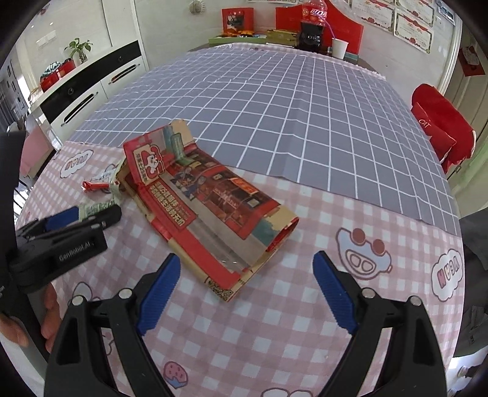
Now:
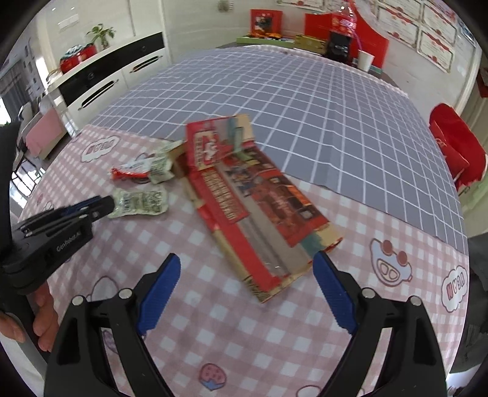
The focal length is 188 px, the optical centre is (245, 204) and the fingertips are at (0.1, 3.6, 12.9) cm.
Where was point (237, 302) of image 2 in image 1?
[191, 301]
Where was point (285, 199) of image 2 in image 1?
[230, 192]
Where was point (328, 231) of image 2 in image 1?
[278, 214]
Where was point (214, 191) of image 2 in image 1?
[162, 201]
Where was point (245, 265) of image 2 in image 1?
[201, 267]
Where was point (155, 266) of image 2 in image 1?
[119, 269]
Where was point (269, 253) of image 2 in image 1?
[223, 251]
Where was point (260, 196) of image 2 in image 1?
[205, 196]
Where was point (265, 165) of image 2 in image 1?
[207, 164]
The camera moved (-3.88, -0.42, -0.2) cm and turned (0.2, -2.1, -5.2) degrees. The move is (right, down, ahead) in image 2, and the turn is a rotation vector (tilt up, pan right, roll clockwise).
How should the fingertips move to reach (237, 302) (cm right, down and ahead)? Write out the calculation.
Same point in image 1: (191, 301)
Lens distortion: too large to triangulate
Depth ≈ 13.5 cm
Right of the camera ≈ -0.7 cm
Down from the camera ≈ 7.8 cm
From the fingertips = (right, down, depth) − fingertips = (-0.7, 7.8, 13.5) − (0.1, 3.6, 12.9) = (-0.8, 4.2, 0.6) cm
Between the fingers? no
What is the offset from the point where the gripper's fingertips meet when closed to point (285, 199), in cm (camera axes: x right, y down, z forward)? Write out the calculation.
Same point in image 1: (230, 192)
Lens distortion: small
Corrected for the turn = (230, 192) rotated by (-0.2, 2.1, 5.2) degrees = (238, 192)
Disparity in x = 238 − 285 = -47 px
Pixels from centre = 238 − 245 = -7 px
Depth = (focal length × move right − pixels from centre × move ahead) / disparity = (188 × (-3.88) − (-7) × (-0.2)) / (-47) = (-729.44 − 1.4) / (-47) = -730.84 / (-47) = 15.5 cm
Right of the camera = (x − centre x) × depth / focal length = (285 − 245) × 15.5 / 188 = 3.3 cm
Down from the camera = (y − centre y) × depth / focal length = (199 − 204) × 15.5 / 188 = -0.4 cm
From the fingertips = (right, down, depth) − fingertips = (3.3, -0.4, 15.5) − (0.1, 3.6, 12.9) = (3.2, -4.0, 2.6) cm
Between the fingers? no
